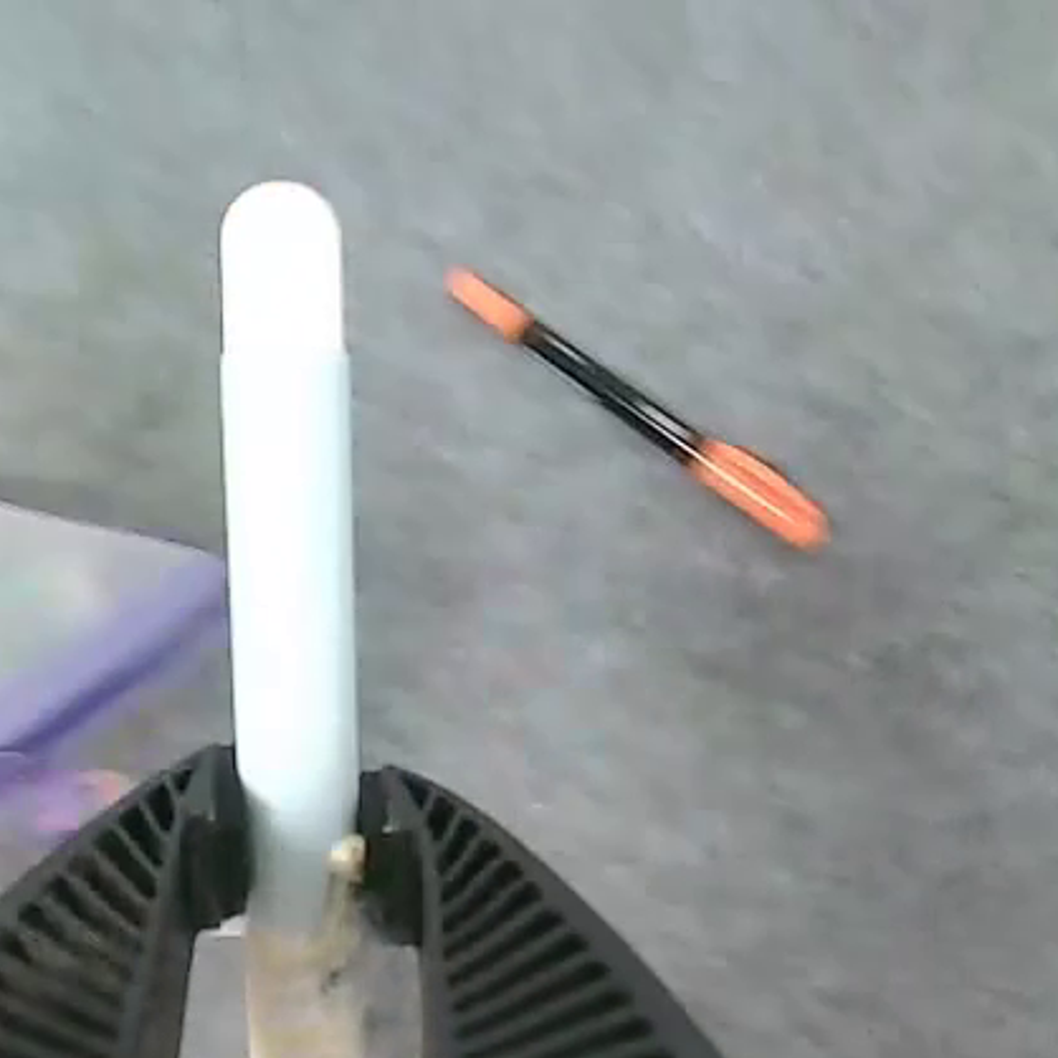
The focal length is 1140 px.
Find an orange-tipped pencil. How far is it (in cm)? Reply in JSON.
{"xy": [628, 406], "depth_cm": 35.9}
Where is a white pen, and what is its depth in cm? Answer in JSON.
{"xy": [287, 507], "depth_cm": 12.0}
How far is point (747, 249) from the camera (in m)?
0.373
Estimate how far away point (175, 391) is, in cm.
37.5
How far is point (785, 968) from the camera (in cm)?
31.6
